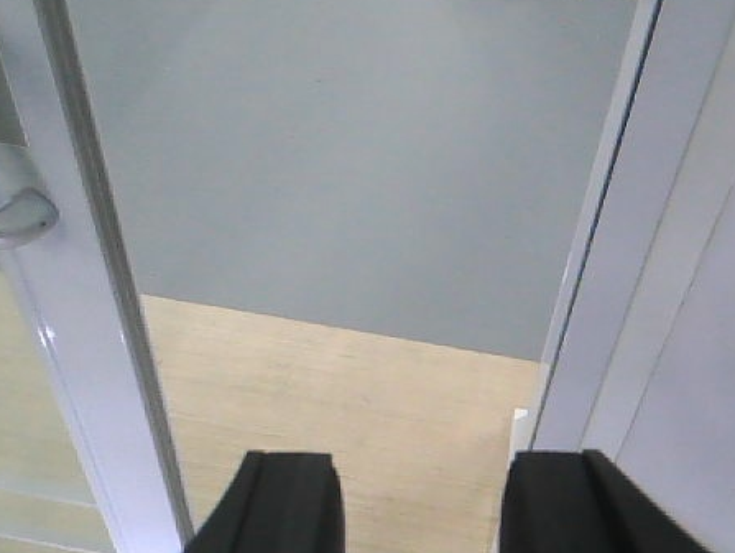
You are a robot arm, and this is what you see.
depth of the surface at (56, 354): 2.1 ft.
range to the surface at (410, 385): 4.4 ft.
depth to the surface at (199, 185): 5.7 ft.
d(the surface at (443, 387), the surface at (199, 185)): 2.3 ft.
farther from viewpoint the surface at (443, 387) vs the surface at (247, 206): The surface at (247, 206).
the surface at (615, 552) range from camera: 0.3 ft.
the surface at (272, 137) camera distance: 6.1 ft.
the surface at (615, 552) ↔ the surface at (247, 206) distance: 5.4 ft.
